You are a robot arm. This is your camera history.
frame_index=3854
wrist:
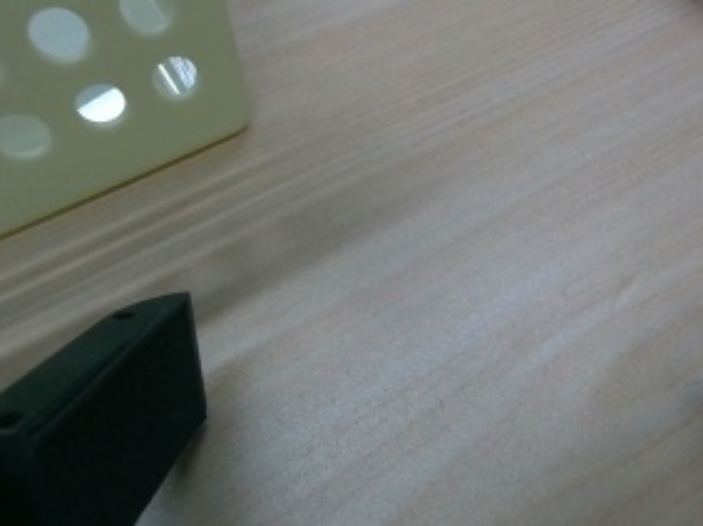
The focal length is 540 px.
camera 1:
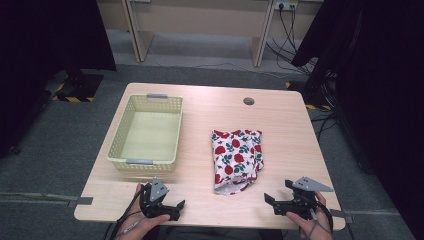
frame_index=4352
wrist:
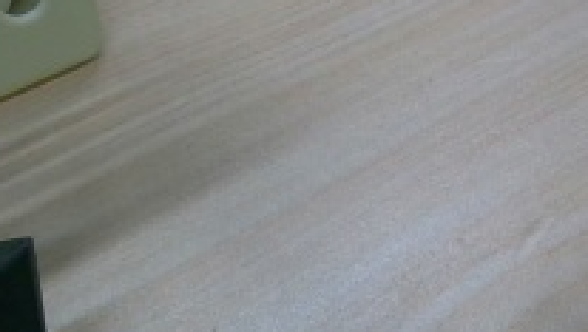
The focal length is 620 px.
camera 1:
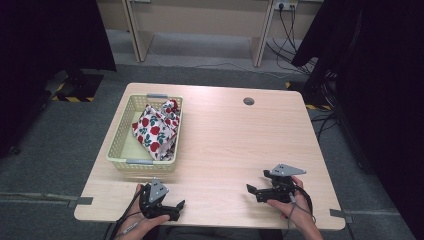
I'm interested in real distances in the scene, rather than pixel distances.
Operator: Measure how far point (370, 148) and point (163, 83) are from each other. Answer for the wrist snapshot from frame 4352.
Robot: Close to 4.6 cm.
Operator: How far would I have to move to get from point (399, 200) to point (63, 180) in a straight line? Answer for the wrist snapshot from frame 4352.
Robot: ~6.2 cm
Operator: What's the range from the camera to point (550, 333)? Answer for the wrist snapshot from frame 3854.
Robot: I'd say 10.0 cm.
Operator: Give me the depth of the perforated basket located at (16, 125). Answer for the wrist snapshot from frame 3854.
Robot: I'd say 10.5 cm.
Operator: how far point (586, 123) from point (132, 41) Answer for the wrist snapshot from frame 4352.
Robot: They're about 9.8 cm apart.
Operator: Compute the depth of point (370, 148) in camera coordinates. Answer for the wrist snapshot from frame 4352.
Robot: Looks like 12.1 cm.
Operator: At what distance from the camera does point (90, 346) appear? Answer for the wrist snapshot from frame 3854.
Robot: Around 7.0 cm.
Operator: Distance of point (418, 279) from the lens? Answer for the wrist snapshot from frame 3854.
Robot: Around 10.9 cm.
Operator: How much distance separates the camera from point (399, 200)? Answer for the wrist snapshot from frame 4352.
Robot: 11.4 cm, roughly.
